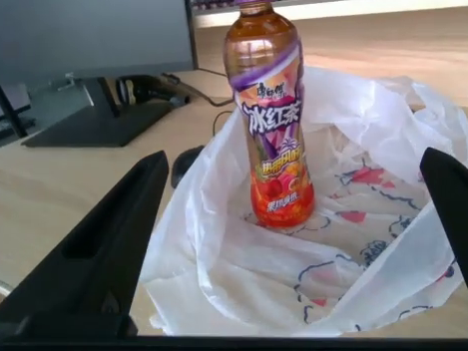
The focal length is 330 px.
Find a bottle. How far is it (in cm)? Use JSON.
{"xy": [261, 49], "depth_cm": 24.1}
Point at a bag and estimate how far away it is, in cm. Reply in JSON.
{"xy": [332, 277], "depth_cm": 26.2}
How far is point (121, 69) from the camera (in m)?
0.574
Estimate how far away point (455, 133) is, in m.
0.334
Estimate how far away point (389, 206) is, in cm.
33.6
